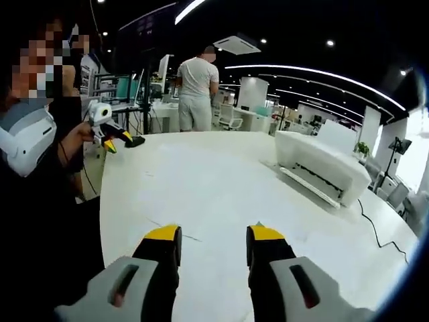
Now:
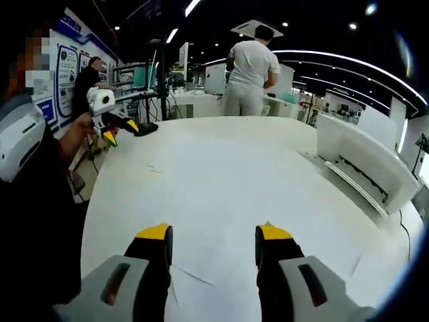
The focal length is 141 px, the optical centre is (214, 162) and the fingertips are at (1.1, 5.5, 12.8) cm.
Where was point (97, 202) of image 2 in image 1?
[107, 203]
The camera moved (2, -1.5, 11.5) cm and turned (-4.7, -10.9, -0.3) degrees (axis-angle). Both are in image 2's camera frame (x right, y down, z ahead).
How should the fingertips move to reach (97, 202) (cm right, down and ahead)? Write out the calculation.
Same point in image 1: (107, 203)
Lens distortion: too large to triangulate
Estimated depth ≈ 18.3 cm
Right of the camera ≈ -21.1 cm
Down from the camera ≈ 7.1 cm
From the fingertips = (right, down, depth) - fingertips = (-21.1, 7.1, 18.3) - (1.1, 5.5, 12.8) = (-22.2, 1.6, 5.5) cm
Between the fingers? no
